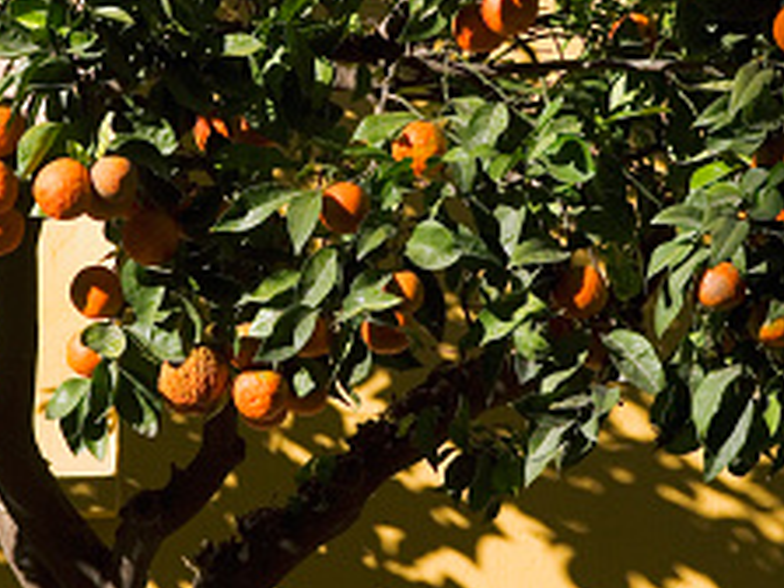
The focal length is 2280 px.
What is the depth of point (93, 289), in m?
3.445
